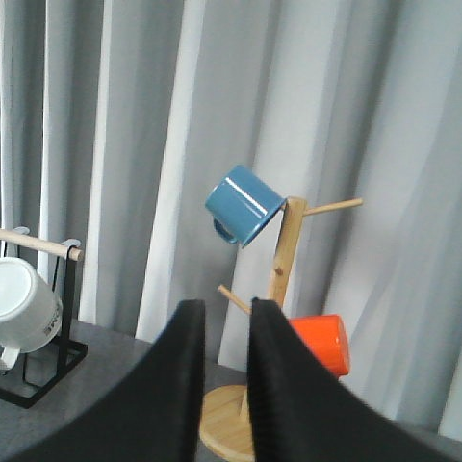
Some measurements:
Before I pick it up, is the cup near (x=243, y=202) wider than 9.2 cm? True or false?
false
